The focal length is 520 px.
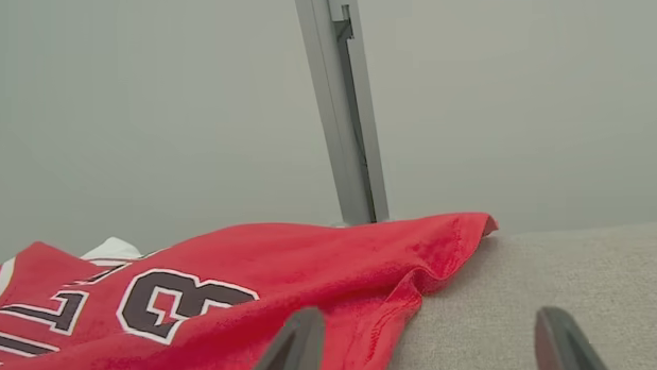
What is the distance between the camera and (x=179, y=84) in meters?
0.695

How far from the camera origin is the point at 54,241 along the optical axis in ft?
2.664

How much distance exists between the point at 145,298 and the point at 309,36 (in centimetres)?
41.5

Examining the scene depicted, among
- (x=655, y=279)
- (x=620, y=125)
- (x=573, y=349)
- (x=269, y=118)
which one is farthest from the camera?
(x=269, y=118)

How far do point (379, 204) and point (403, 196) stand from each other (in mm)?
36

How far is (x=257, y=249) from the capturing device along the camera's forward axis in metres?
0.352

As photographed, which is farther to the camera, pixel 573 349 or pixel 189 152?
pixel 189 152

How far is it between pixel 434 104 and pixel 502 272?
1.198ft

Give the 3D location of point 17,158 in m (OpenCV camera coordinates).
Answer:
(-0.405, -0.029, 0.774)

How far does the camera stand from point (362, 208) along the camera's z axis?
28.06 inches

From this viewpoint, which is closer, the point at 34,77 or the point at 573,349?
the point at 573,349

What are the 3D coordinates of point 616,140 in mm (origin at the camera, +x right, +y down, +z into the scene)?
(346, -57, 602)

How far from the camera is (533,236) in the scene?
354mm

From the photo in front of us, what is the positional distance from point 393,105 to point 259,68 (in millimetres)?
163

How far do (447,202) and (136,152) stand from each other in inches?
15.97

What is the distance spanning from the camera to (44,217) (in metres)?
0.802

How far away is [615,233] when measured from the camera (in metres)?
0.340

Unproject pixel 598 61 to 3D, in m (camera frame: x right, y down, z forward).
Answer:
(0.304, -0.143, 0.580)

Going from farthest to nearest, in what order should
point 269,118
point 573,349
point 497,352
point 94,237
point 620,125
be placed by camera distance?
point 94,237, point 269,118, point 620,125, point 497,352, point 573,349

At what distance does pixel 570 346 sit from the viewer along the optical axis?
8.4 cm

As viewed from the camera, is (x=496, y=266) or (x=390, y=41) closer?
(x=496, y=266)

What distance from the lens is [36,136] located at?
756 mm

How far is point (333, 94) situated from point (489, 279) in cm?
40.7
